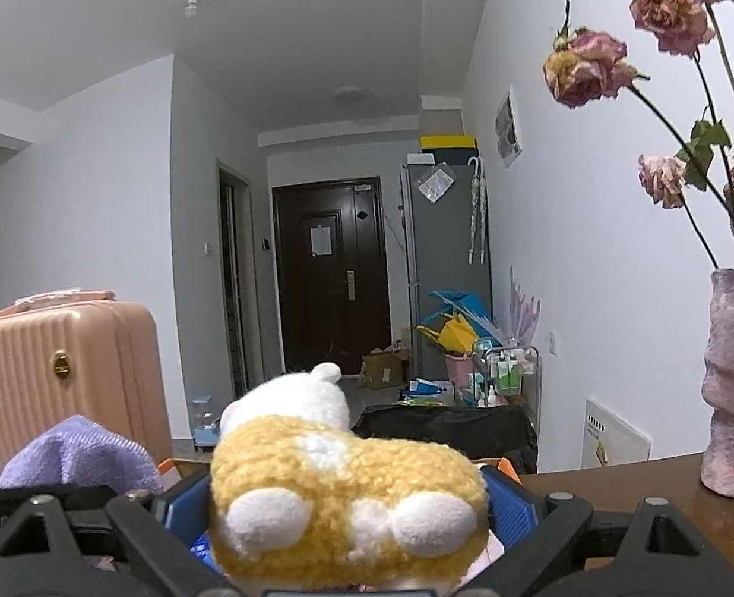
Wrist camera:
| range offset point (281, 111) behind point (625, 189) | 3.01 m |
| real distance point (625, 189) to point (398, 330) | 3.83 m |
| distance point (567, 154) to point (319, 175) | 3.66 m |
